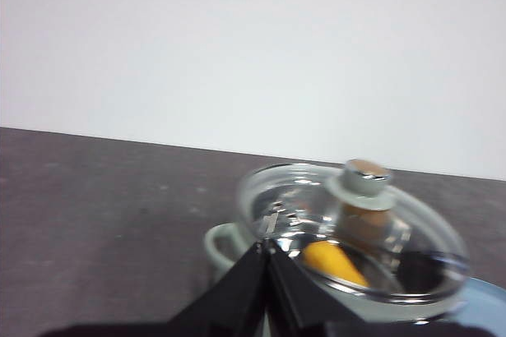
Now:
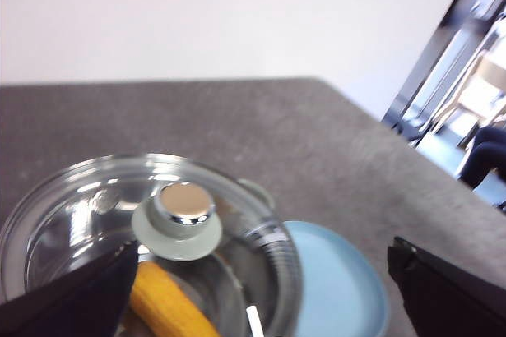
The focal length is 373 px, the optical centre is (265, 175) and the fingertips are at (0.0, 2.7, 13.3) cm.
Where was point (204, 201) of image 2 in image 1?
[384, 172]
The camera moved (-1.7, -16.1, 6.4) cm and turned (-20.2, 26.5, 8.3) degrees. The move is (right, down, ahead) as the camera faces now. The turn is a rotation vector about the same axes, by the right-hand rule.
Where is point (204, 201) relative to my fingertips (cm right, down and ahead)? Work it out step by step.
Match in image 1: (384, 172)
Lens distortion: small
Corrected for the turn = (384, 172) rotated by (20.2, -26.5, -8.3) degrees = (196, 30)
Parallax in y = 30 - 201 = -171 px
Pixels from centre = 30 - 175 = -145 px
Depth = (focal length * move down - pixels from centre * move ahead) / parallax = (373 * (-16.1) - (-145) * 6.4) / (-171) = (-6005.3 - (-928)) / (-171) = -5077.3 / (-171) = 29.7 cm
Right of the camera = (x - centre x) * depth / focal length = (204 - 265) * 29.7 / 373 = -4.9 cm
Down from the camera = (y - centre y) * depth / focal length = (201 - 175) * 29.7 / 373 = 2.1 cm
From the fingertips = (right, down, depth) - fingertips = (-4.9, 2.1, 29.7) - (0.0, 2.7, 13.3) = (-4.9, -0.6, 16.4) cm
If I closed now, would that point be between the fingertips? no
